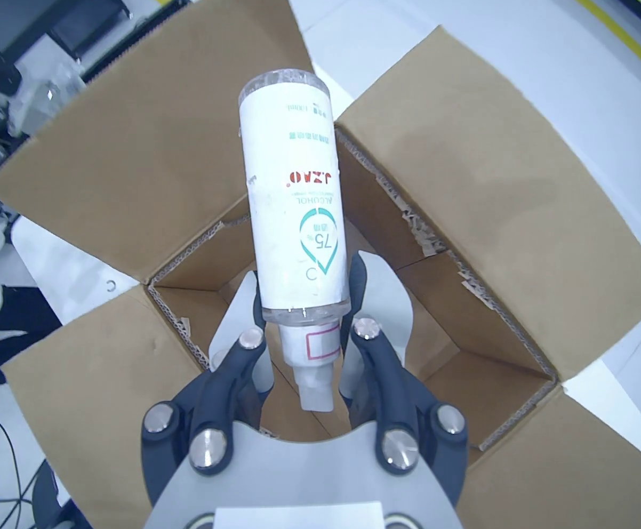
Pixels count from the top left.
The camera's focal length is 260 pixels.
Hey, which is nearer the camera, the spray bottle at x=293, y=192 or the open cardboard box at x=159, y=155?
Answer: The spray bottle, by the look of it.
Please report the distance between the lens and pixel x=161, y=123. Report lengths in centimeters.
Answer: Its depth is about 17.4 centimeters.
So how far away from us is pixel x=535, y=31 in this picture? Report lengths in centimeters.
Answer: Approximately 116.1 centimeters.
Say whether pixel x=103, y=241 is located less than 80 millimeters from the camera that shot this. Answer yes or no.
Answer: no
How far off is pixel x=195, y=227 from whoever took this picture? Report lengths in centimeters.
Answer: That's 23.8 centimeters.
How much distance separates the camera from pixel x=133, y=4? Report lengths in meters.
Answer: Close to 1.198 meters.
